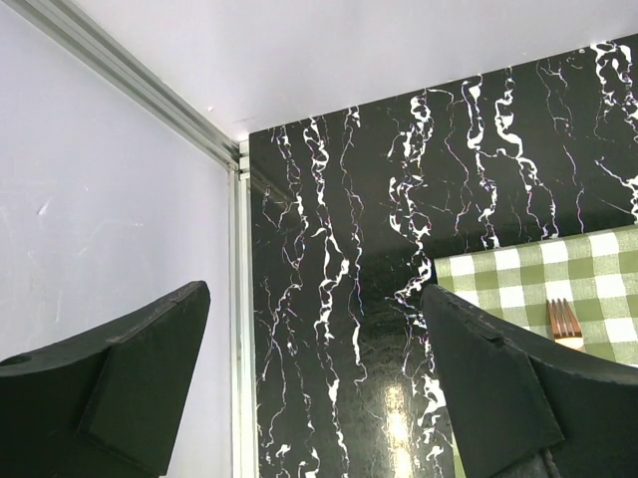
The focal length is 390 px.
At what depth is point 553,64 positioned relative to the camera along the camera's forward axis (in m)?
0.507

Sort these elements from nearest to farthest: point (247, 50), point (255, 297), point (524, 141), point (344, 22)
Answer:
point (344, 22) < point (247, 50) < point (524, 141) < point (255, 297)

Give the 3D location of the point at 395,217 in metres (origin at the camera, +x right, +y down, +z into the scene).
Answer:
(0.101, -0.034, 0.527)

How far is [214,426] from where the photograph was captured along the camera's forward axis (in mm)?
536

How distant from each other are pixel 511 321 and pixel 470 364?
0.394m

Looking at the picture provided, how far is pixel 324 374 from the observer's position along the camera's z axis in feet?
1.663

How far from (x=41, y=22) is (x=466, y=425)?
0.470 metres

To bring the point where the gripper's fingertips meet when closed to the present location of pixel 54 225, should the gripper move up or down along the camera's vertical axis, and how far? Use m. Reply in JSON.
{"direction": "up", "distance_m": 0.035}

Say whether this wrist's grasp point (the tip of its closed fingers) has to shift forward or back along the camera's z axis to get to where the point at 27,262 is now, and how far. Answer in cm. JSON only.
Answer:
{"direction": "forward", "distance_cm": 17.6}

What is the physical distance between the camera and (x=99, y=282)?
39.3 centimetres

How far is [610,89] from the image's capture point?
18.77 inches

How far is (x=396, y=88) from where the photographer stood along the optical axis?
1.823 feet

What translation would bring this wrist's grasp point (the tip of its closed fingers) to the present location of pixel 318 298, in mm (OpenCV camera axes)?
(-1, 57, 385)

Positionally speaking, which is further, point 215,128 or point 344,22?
point 215,128

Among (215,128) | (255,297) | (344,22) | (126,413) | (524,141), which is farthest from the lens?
(215,128)

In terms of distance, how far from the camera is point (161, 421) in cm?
10.5

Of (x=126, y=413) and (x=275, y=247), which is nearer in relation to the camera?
(x=126, y=413)

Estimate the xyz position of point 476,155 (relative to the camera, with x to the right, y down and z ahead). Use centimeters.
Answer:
(20.5, -11.5, 51.1)

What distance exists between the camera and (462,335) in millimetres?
112

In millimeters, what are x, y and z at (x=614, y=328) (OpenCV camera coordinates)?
(318, 92, 415)

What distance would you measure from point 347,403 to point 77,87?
0.472 m

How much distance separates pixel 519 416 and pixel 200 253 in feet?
1.756

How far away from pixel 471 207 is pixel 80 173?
449 millimetres

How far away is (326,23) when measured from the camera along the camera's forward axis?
434mm

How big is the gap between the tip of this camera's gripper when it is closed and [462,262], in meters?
0.356

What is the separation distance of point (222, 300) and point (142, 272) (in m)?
0.171

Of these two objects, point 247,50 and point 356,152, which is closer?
point 247,50
